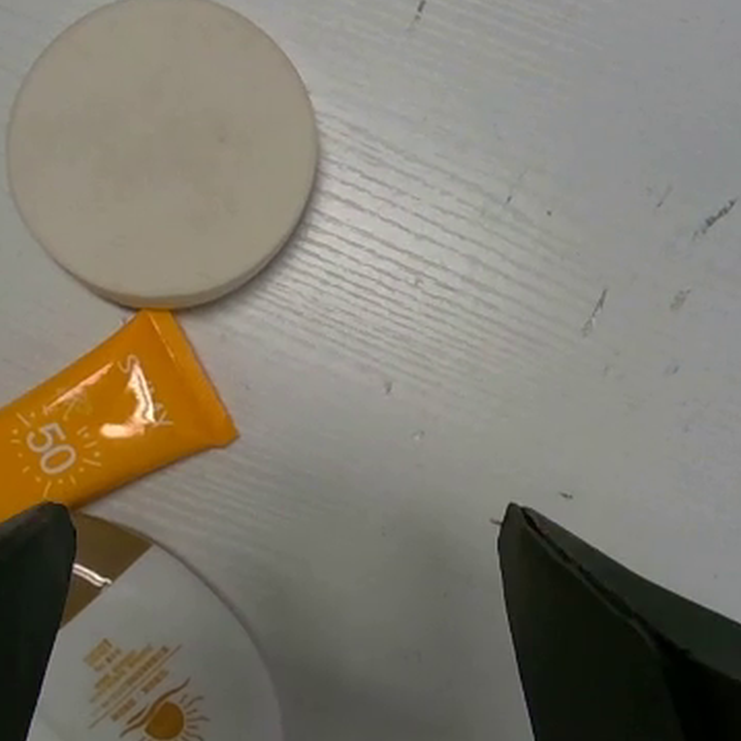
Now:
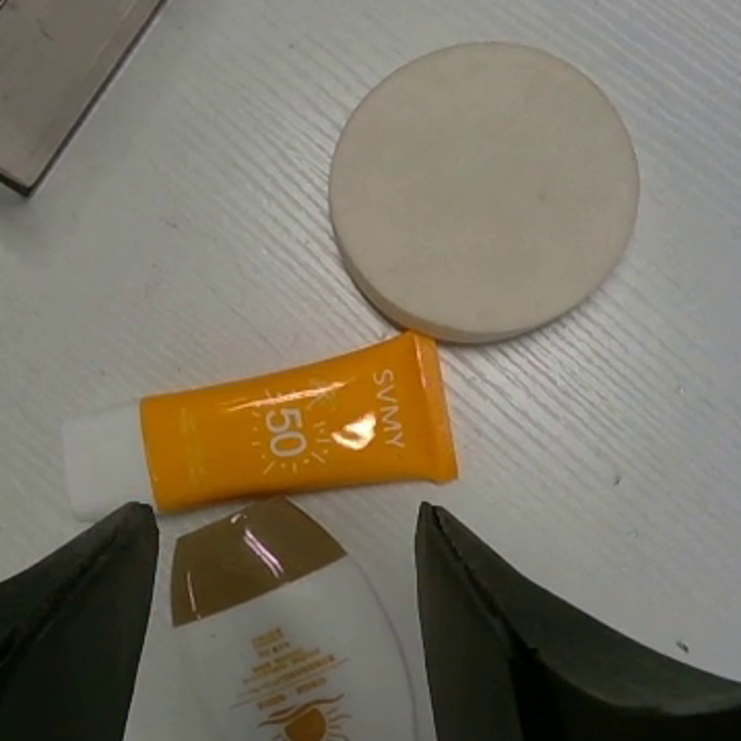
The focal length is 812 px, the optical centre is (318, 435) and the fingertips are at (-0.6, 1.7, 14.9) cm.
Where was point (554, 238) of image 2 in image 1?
[245, 176]
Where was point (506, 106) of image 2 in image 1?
[158, 59]
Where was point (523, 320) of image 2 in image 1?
[244, 266]
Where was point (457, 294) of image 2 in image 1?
[170, 261]
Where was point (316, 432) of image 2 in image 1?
[81, 438]
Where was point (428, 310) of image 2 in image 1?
[147, 286]
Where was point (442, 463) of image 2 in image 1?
[219, 428]
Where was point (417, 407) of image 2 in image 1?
[174, 382]
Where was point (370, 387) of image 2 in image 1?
[119, 377]
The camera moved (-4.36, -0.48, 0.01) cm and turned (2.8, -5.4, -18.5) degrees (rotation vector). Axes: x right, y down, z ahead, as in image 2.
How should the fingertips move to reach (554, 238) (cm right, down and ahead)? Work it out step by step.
In image 1: (245, 176)
Lens distortion: small
Without the rotation = (245, 176) rotated by (-2.8, 5.4, 18.5) degrees = (399, 221)
Disparity in x = 399 - 554 = -155 px
Pixels from centre = 399 - 318 = 81 px
Depth = (focal length * move right - pixels from centre * move ahead) / disparity = (812 * (-4.36) - 81 * 0.01) / (-155) = (-3540.32 - 0.81) / (-155) = -3541.13 / (-155) = 22.8 cm
Right of the camera = (x - centre x) * depth / focal length = (554 - 318) * 22.8 / 812 = 6.6 cm
Down from the camera = (y - centre y) * depth / focal length = (238 - 435) * 22.8 / 812 = -5.5 cm
Offset = (right, down, depth) - fingertips = (6.6, -5.5, 22.8) - (-0.6, 1.7, 14.9) = (7.2, -7.2, 7.9) cm
Between the fingers? no
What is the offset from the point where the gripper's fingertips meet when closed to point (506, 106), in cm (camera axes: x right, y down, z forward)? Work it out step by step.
In image 1: (158, 59)
Lens distortion: small
Without the rotation = (158, 59) rotated by (-2.8, 5.4, 18.5) degrees = (355, 90)
Disparity in x = 355 - 506 = -151 px
Pixels from centre = 355 - 318 = 37 px
Depth = (focal length * move right - pixels from centre * move ahead) / disparity = (812 * (-4.36) - 37 * 0.01) / (-151) = (-3540.32 - 0.37) / (-151) = -3540.69 / (-151) = 23.4 cm
Right of the camera = (x - centre x) * depth / focal length = (506 - 318) * 23.4 / 812 = 5.4 cm
Down from the camera = (y - centre y) * depth / focal length = (106 - 435) * 23.4 / 812 = -9.5 cm
Offset = (right, down, depth) - fingertips = (5.4, -9.5, 23.4) - (-0.6, 1.7, 14.9) = (6.0, -11.2, 8.5) cm
Between the fingers? no
